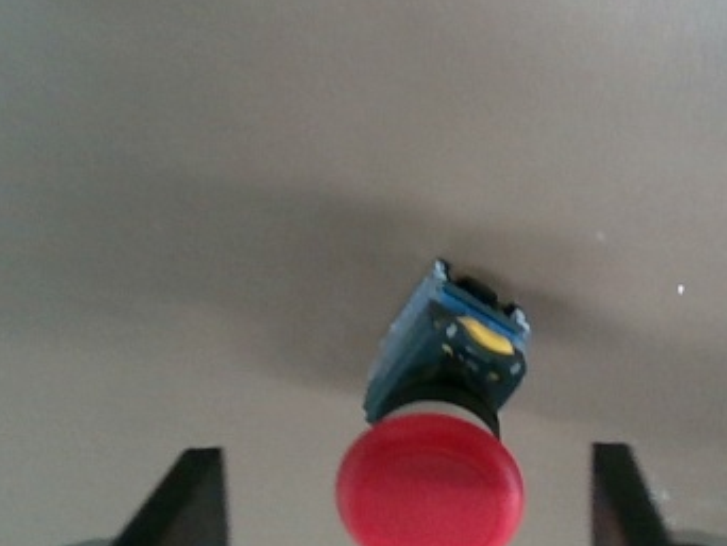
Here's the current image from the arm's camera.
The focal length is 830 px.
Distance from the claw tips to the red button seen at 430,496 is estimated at 0.007 m.
